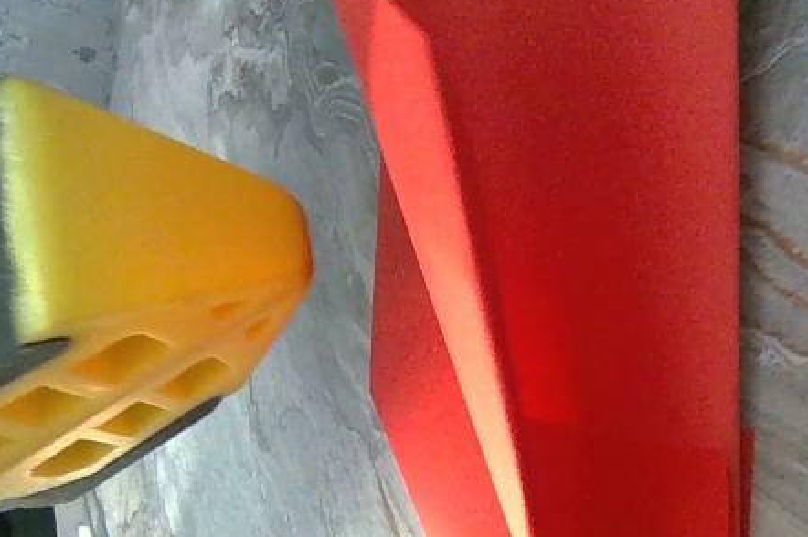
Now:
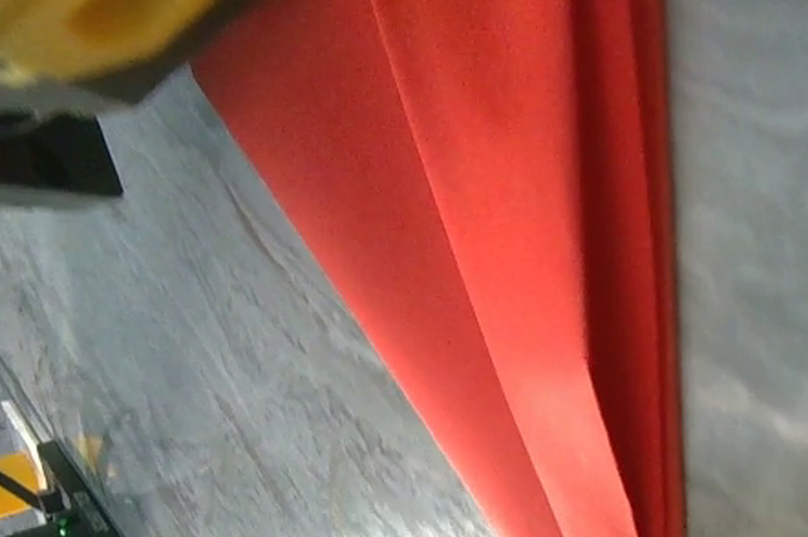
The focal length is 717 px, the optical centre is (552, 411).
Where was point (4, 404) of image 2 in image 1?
[81, 529]
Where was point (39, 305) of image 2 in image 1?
[153, 469]
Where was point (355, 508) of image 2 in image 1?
out of view
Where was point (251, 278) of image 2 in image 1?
out of view
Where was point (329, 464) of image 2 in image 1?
out of view
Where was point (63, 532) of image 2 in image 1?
out of view
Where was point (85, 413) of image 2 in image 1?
out of view
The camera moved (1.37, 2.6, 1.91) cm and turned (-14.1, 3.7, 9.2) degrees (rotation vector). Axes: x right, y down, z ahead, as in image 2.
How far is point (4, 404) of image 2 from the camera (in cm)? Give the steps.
Same point in image 1: (81, 529)
Lens distortion: too large to triangulate
Depth ≈ 57.9 cm
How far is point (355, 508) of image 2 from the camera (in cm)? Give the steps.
Same point in image 1: out of view, so can't triangulate
Depth ≈ 13.3 cm
